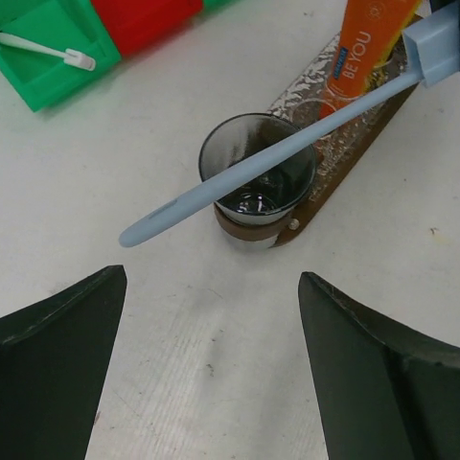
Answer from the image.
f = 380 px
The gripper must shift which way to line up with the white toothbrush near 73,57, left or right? left
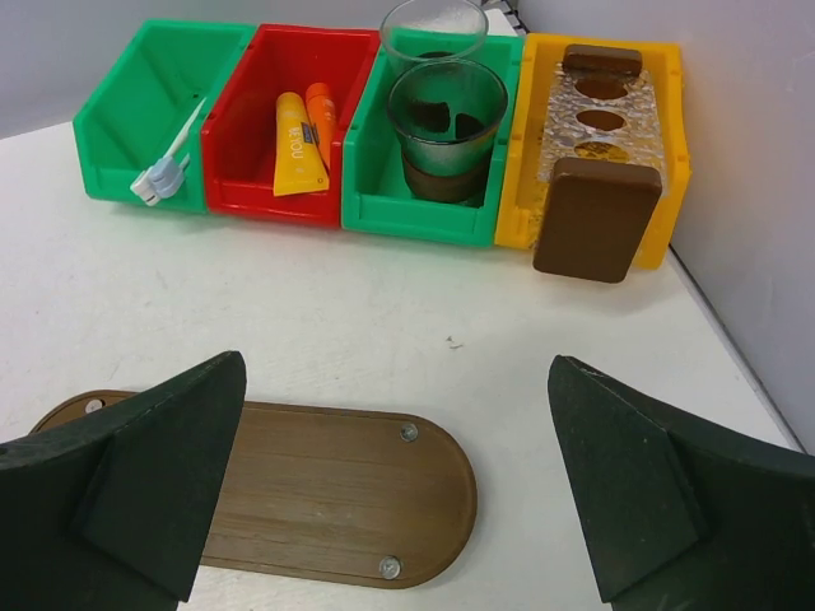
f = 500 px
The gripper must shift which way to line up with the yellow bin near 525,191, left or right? right
